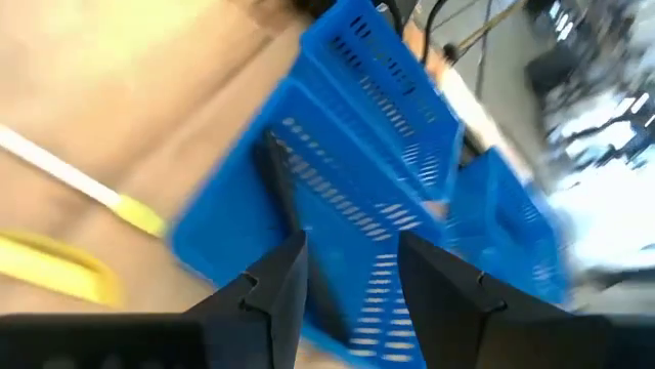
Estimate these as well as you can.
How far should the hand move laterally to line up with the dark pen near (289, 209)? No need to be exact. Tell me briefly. 33 millimeters to the left to line up with the dark pen near (289, 209).
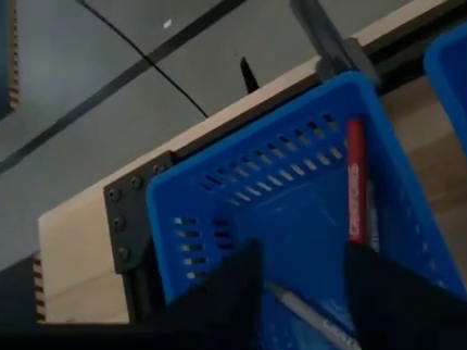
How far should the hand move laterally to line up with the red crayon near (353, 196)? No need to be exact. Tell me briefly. 20 millimeters to the right to line up with the red crayon near (353, 196).
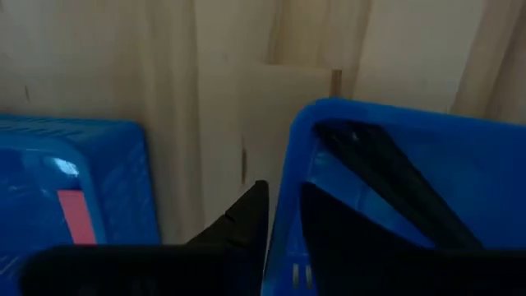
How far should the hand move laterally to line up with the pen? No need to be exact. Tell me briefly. 52 millimeters to the right to line up with the pen.
